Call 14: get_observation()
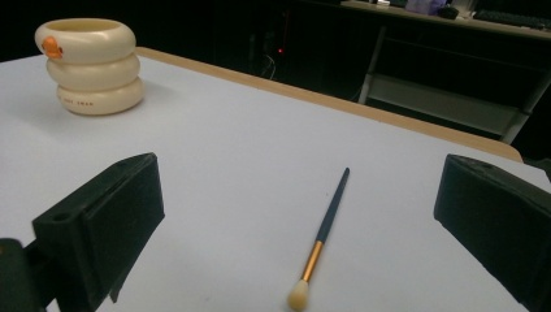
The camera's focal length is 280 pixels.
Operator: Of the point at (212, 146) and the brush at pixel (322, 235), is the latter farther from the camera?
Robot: No.
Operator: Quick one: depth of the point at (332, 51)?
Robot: That's 161.6 centimetres.
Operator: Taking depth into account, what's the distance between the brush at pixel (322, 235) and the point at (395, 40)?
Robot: I'd say 153.7 centimetres.
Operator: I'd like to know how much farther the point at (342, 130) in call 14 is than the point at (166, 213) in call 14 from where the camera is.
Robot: 14.3 centimetres, approximately.
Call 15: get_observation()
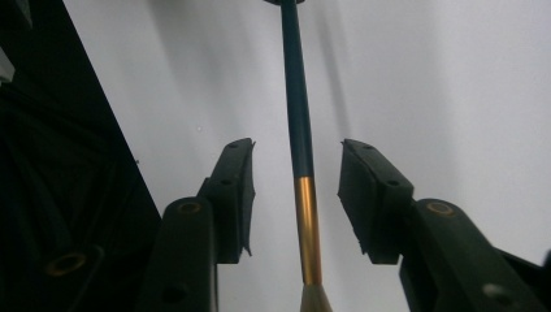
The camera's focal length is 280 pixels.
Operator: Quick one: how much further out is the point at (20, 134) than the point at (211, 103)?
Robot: Depth difference is 9.6 centimetres.
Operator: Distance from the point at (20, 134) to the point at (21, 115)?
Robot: approx 2.1 centimetres
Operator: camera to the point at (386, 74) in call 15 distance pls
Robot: 19.6 centimetres.
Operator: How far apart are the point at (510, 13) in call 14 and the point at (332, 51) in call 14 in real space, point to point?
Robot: The distance is about 78.7 centimetres.
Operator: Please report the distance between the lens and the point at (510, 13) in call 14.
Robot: It's 113.0 centimetres away.
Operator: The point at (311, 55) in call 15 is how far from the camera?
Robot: The point at (311, 55) in call 15 sits about 19.3 centimetres away.
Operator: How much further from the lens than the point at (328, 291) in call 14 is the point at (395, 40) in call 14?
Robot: Approximately 128.1 centimetres.
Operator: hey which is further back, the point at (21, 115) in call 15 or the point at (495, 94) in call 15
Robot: The point at (21, 115) in call 15, by depth.
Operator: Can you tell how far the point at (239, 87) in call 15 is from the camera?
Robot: It's 19.8 centimetres away.
